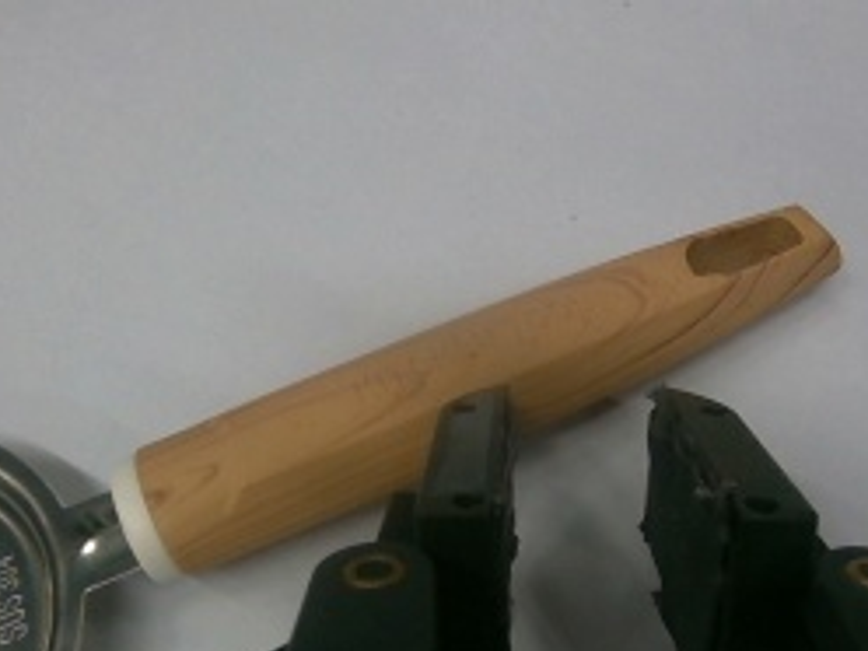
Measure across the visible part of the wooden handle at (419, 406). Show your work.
Real span ≈ 12.0 cm
Edges: (127, 528), (828, 236)
Apparent span = √((828 − 127)² + (528 − 236)²) = 759 px
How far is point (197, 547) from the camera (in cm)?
10.6
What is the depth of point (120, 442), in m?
0.131
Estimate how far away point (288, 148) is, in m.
0.165
